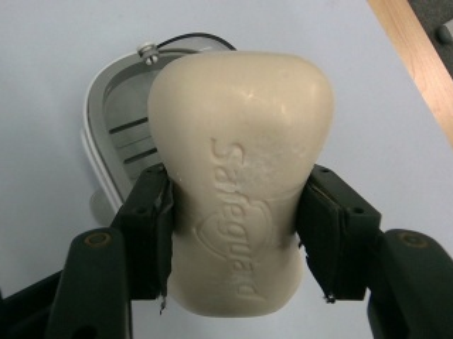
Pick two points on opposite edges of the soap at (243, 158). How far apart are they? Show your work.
Actual span ≈ 7.9 cm
Opposite edges: (237, 51), (254, 316)
Apparent span = √((254 − 237)² + (316 − 51)²) = 266 px
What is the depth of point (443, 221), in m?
0.232
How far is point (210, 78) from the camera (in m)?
0.077
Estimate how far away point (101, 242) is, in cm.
6.8
